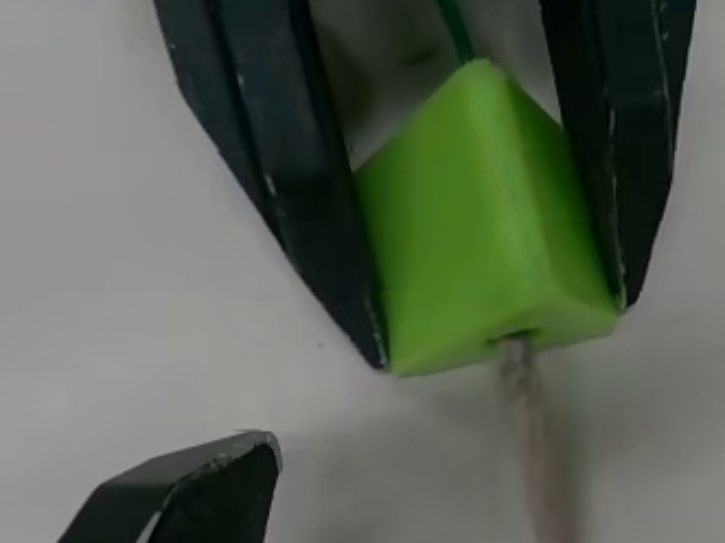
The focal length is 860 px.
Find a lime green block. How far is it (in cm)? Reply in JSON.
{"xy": [474, 198], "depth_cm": 10.0}
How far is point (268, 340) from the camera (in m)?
0.115
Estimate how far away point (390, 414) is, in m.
0.115
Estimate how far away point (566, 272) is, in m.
0.101
